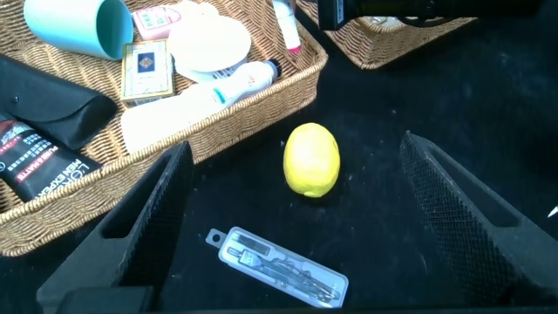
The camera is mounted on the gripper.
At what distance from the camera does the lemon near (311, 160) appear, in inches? About 11.0 inches.
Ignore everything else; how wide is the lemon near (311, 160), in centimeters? I'd estimate 5.8 centimeters.
